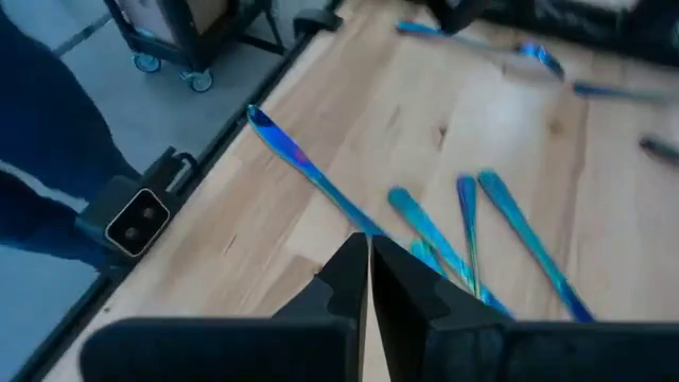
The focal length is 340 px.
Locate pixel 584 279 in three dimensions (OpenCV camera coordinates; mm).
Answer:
(192, 71, 267)

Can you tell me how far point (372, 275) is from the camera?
9.3 cm

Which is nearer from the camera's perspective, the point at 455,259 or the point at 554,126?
the point at 455,259

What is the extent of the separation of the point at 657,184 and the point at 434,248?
0.749 feet

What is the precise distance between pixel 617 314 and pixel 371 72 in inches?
12.18

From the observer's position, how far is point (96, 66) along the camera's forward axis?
1.701 metres

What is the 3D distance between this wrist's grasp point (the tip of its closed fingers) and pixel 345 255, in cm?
2.5

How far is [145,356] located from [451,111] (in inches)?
14.31

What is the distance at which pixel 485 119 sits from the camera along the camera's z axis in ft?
1.159

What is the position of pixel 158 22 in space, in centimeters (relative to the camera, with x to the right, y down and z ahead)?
(-81.4, -75.3, 155.3)

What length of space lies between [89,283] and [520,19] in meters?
0.523

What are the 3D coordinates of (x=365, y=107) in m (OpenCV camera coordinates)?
(0.028, -0.083, 0.355)

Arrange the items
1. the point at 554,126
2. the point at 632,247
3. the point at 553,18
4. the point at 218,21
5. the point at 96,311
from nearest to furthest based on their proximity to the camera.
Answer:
1. the point at 96,311
2. the point at 632,247
3. the point at 554,126
4. the point at 553,18
5. the point at 218,21

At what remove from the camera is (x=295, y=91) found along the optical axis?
0.364 m

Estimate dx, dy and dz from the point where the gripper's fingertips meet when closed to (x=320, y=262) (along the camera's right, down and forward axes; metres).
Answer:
(-0.024, 0.038, 0.157)

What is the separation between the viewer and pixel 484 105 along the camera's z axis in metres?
0.363

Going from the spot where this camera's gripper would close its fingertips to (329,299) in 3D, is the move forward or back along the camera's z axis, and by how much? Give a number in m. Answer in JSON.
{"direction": "back", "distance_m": 0.045}

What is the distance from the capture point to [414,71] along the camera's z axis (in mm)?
388

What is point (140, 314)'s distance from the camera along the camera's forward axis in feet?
0.794

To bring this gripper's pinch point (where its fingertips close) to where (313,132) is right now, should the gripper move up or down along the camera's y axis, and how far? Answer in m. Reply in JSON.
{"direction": "up", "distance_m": 0.074}

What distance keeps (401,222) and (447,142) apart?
10.2cm

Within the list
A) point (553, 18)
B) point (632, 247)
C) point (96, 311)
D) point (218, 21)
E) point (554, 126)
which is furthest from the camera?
point (218, 21)

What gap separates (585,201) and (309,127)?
26.0 cm

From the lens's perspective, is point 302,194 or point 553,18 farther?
point 553,18

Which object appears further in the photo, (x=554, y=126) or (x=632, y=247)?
(x=554, y=126)

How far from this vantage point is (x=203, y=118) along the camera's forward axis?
1.539 metres

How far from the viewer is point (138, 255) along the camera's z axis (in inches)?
10.11
